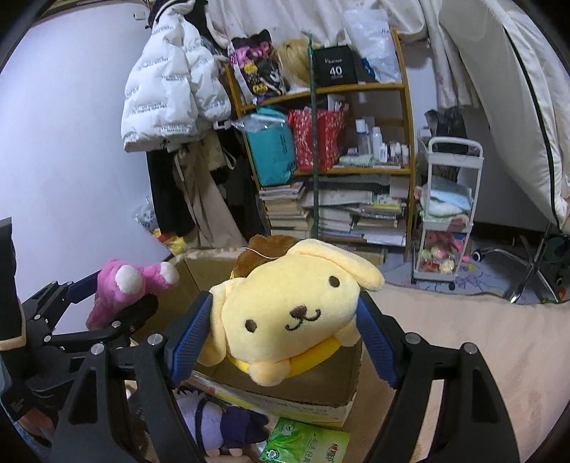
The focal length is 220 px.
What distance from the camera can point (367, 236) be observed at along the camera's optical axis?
922mm

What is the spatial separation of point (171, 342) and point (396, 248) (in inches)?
39.56

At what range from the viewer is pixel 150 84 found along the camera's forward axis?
0.528 m

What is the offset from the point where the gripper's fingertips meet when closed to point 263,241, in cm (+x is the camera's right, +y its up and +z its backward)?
(-1.4, 3.3, -0.5)

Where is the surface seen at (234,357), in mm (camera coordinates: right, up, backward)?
(-24, -60, -95)

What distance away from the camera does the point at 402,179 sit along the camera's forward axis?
0.776 meters

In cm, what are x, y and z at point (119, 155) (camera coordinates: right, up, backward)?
(-86.6, 42.5, -85.6)

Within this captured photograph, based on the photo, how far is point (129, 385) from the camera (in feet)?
0.704

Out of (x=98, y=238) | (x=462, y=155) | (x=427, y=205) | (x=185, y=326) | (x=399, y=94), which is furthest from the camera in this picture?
(x=98, y=238)

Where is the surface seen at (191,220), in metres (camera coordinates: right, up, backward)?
(-0.459, 0.079, -1.027)

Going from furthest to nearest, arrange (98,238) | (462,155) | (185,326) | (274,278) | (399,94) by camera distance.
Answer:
(98,238)
(399,94)
(462,155)
(274,278)
(185,326)

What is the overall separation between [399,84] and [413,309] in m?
0.694

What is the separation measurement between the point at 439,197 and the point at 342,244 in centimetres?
50.2

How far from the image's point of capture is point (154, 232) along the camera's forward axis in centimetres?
101.2

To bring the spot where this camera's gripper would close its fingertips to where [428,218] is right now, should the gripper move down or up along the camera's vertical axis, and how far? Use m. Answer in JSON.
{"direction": "up", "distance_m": 0.095}

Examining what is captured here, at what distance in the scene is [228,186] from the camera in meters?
1.080

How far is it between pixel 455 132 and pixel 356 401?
0.681 m

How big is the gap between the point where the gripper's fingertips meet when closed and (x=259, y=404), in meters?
0.109

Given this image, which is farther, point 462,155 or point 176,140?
point 176,140

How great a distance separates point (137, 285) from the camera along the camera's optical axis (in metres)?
0.119

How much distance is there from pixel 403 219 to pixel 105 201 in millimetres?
1419

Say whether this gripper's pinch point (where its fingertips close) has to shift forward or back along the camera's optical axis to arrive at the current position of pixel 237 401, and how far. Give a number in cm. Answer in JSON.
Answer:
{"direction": "forward", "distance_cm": 4.7}

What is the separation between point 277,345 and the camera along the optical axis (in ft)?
0.301

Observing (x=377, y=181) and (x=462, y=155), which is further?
(x=377, y=181)

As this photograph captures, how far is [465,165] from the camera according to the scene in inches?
17.97

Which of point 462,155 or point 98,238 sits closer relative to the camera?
point 462,155

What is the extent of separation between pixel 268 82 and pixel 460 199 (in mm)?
856
